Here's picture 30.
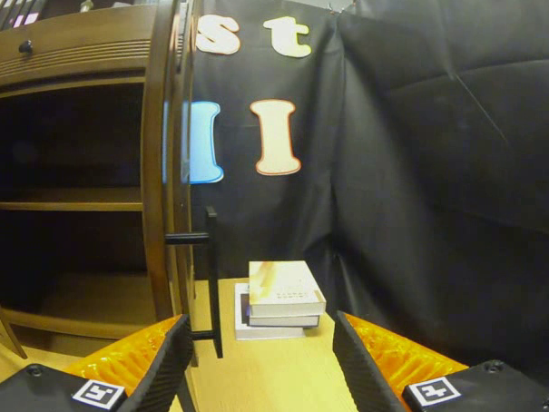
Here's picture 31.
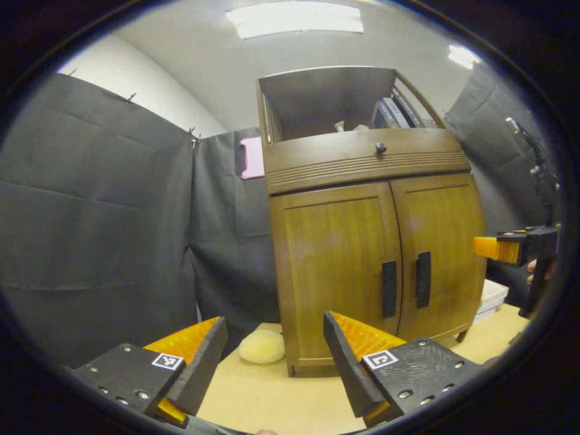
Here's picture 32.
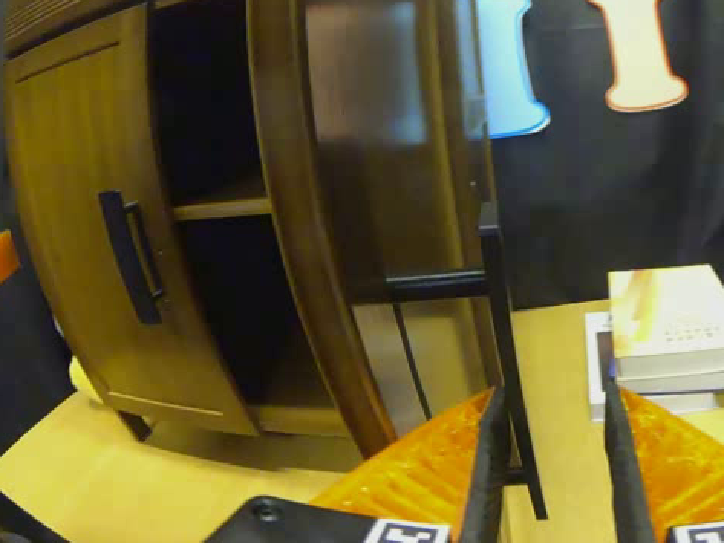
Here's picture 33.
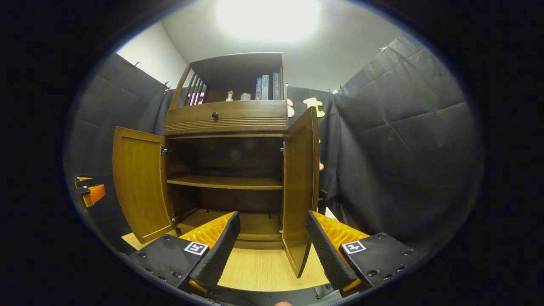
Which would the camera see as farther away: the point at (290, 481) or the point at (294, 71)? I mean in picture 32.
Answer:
the point at (290, 481)
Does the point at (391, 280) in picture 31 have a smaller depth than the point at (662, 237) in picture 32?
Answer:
yes
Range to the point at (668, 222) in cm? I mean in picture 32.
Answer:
95.5 cm
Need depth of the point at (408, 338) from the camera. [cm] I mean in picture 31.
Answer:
30.2 cm
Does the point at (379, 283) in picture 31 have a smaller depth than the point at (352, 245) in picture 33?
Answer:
no
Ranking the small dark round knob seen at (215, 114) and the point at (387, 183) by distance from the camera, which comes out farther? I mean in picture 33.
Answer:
the point at (387, 183)
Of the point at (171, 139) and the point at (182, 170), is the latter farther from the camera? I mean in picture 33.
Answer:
yes
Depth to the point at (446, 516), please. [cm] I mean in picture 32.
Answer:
8.3 cm
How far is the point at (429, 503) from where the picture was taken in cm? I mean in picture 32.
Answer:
8.8 cm
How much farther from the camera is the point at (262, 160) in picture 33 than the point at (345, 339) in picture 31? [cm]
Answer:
72.1 cm
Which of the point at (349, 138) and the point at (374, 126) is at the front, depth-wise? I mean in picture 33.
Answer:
the point at (374, 126)
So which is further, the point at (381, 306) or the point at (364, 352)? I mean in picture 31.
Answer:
the point at (381, 306)
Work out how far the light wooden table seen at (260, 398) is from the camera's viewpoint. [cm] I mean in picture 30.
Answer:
44.4 cm
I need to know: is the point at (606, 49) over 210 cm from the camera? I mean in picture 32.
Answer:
no
